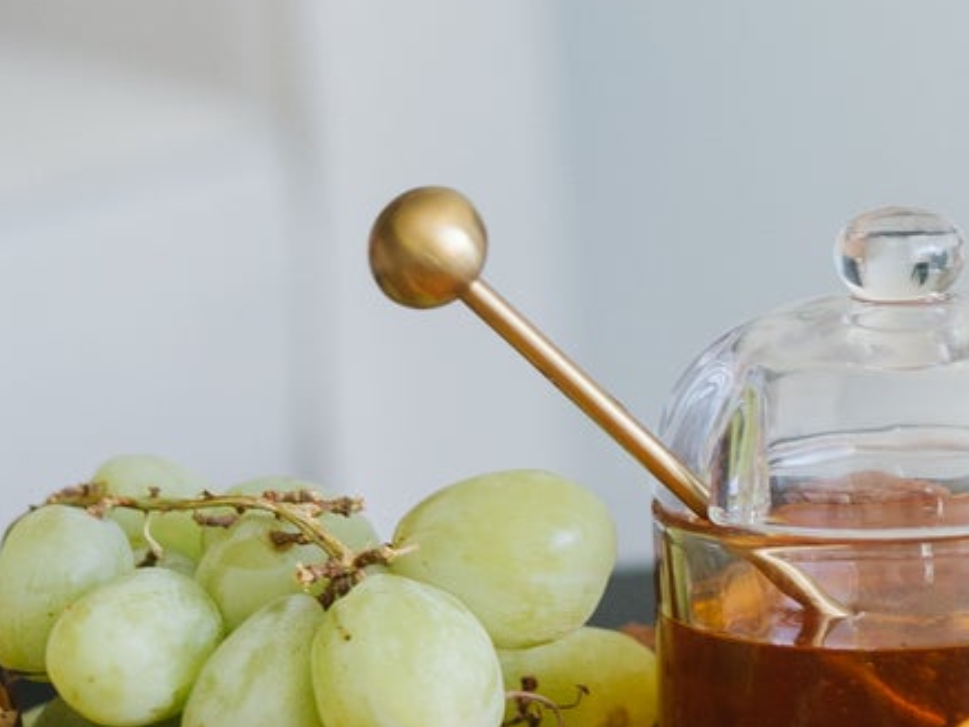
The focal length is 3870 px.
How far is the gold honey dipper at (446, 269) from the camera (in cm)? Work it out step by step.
Opposite edges: (397, 196), (829, 628)
Actual size: about 12.1 cm
Size in the image = sqrt((829 - 397)^2 + (628 - 196)^2) = 611 px
Distance = focal length * actual size / size in the image = 3870 * 12.1 / 611 = 76.6 cm
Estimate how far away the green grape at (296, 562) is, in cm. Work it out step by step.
Opposite edges: (215, 605), (367, 519)
Actual size: about 4.1 cm
Size in the image = sqrt((367 - 215)^2 + (605 - 519)^2) = 175 px
Distance = focal length * actual size / size in the image = 3870 * 4.1 / 175 = 90.7 cm
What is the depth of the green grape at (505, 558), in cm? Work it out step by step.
Opposite edges: (393, 558), (615, 558)
Actual size: about 5.2 cm
Size in the image = 615 - 393 = 222 px
Distance = focal length * actual size / size in the image = 3870 * 5.2 / 222 = 90.6 cm
